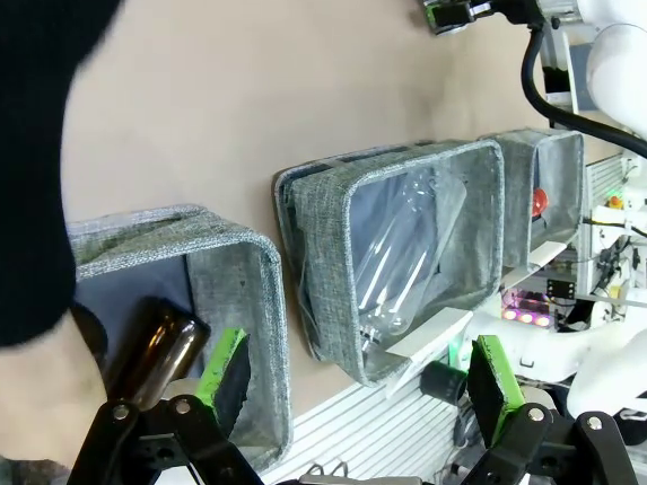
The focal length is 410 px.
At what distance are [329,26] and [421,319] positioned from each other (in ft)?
1.277

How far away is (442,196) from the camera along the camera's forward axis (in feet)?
1.833

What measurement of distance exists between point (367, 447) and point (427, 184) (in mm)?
543

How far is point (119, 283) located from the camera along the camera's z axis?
32.0cm

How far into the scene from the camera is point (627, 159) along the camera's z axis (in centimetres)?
208.2

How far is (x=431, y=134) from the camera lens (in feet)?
1.821

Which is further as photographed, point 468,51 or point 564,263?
point 564,263

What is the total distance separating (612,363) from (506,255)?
327 millimetres

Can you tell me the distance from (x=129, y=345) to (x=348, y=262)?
0.209 metres

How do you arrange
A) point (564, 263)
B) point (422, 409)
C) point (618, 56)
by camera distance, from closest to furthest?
point (618, 56) < point (422, 409) < point (564, 263)

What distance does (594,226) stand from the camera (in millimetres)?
1537

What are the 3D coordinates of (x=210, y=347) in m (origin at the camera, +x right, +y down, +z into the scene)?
(-0.105, 0.098, 0.364)

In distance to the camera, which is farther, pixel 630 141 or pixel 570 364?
pixel 570 364

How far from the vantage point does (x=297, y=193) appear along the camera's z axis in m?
0.386

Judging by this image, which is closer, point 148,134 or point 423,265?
point 148,134

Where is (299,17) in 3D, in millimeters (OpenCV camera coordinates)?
(-27, -247, 403)

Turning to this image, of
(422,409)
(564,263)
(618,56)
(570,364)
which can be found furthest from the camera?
(564,263)

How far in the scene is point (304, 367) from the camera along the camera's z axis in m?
0.456

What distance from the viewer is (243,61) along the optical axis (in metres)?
0.372

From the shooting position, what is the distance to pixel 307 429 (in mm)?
659

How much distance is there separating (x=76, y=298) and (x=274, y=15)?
33.7 centimetres

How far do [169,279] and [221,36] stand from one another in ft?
0.770

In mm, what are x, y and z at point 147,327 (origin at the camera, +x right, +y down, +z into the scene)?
(-155, 75, 333)
